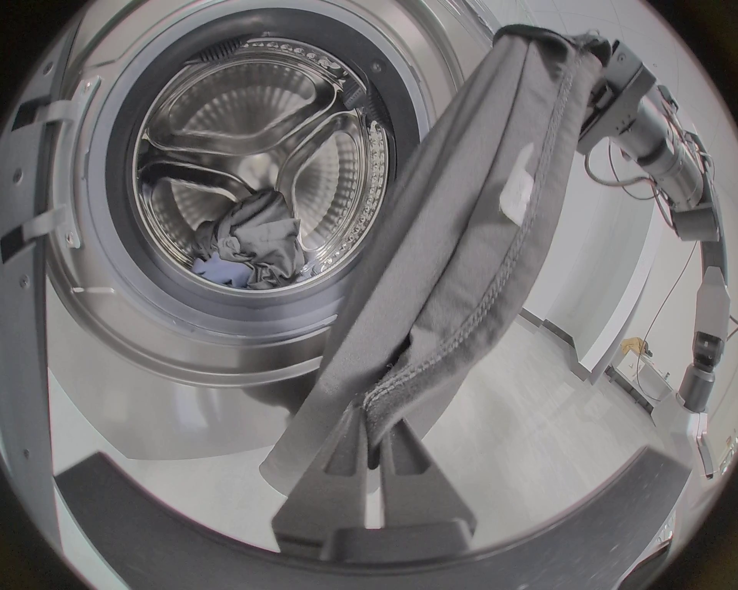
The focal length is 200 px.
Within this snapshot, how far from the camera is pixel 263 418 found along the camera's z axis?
0.25m

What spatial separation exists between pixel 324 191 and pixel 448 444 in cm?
72.8

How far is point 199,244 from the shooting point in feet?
0.80

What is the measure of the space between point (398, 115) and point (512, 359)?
4.234 feet

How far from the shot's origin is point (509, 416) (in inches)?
22.58

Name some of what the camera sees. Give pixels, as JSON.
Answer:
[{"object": "stitched hem", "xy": [456, 340]}]

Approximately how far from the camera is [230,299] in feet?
0.69

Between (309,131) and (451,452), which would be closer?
(309,131)

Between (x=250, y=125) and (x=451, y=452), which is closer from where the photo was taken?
(x=250, y=125)

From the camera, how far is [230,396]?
19.7 cm

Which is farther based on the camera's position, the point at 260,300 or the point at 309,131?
the point at 309,131

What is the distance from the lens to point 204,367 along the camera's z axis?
0.17m

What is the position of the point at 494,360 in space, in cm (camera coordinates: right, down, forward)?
(66.6, 35.2, 91.8)

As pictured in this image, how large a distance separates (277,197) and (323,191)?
144mm

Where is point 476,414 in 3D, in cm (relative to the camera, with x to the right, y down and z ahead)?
(36.3, 40.7, 56.0)

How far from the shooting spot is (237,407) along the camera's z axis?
21.2cm

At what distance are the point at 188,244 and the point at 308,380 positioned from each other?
278 mm

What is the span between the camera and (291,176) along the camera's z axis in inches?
14.10
